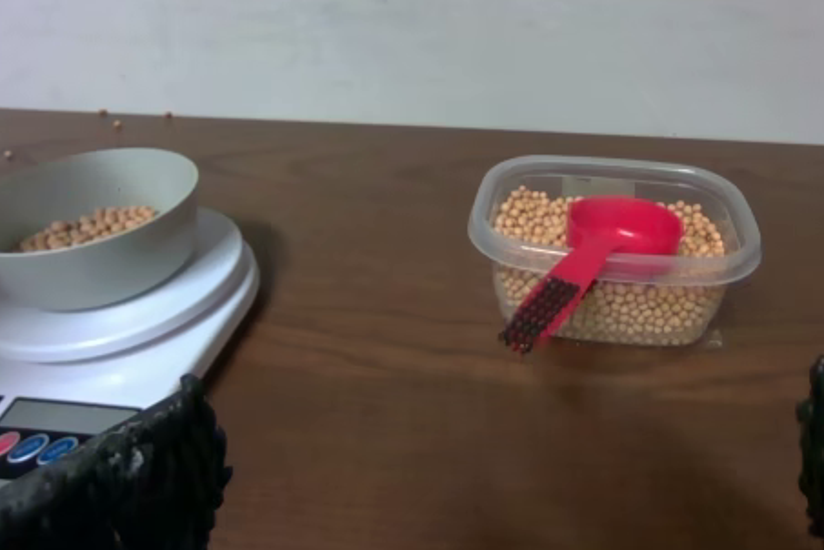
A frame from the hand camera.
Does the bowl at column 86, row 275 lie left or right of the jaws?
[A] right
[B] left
[B] left
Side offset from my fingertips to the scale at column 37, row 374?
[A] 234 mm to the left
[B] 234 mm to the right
[A] 234 mm to the left
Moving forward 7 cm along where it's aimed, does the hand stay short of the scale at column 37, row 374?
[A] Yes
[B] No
[A] Yes
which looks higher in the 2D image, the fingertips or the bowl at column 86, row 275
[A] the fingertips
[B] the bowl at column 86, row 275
[B] the bowl at column 86, row 275
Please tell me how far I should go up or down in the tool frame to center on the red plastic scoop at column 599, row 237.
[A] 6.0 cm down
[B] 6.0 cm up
[A] 6.0 cm down
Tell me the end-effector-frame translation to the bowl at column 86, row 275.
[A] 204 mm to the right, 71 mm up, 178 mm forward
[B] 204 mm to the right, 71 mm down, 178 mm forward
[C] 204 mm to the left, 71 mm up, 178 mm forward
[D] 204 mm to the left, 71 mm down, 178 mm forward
[D] 204 mm to the left, 71 mm down, 178 mm forward
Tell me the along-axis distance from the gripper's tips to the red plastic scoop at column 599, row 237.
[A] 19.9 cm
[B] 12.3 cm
[A] 19.9 cm
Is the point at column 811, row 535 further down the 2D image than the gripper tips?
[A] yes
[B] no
[A] yes
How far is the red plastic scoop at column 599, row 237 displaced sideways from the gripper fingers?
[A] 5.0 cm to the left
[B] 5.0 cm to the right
[B] 5.0 cm to the right
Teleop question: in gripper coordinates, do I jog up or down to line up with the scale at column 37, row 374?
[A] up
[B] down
[B] down
